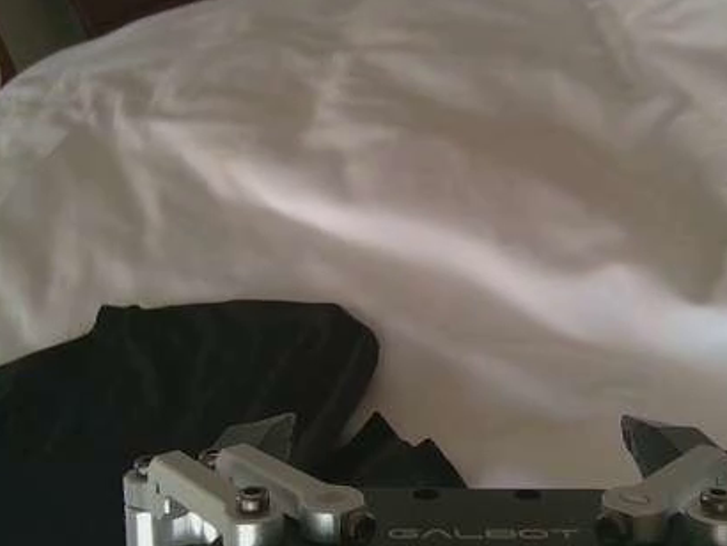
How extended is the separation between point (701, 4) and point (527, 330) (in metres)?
0.345

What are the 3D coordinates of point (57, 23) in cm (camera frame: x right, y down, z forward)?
(-127.9, -105.0, 302.4)

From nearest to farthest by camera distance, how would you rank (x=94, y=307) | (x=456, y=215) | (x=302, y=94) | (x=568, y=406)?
(x=568, y=406) → (x=456, y=215) → (x=94, y=307) → (x=302, y=94)

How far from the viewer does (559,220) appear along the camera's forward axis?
0.398m

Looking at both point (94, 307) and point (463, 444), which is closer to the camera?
point (463, 444)

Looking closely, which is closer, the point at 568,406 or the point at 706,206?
the point at 568,406

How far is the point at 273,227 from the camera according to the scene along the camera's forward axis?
1.832 feet

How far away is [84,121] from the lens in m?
0.974

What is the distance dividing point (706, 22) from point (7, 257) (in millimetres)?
650

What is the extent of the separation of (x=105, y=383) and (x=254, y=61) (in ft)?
1.875

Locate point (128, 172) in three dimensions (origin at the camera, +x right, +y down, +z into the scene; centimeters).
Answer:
(-25.1, -10.8, 77.2)

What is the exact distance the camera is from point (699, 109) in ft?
1.512

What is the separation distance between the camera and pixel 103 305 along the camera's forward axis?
1.681 ft

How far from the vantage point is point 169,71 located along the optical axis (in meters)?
1.025

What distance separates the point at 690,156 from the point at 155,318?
1.229ft

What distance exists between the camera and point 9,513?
0.400 m

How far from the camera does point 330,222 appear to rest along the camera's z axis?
52.2cm
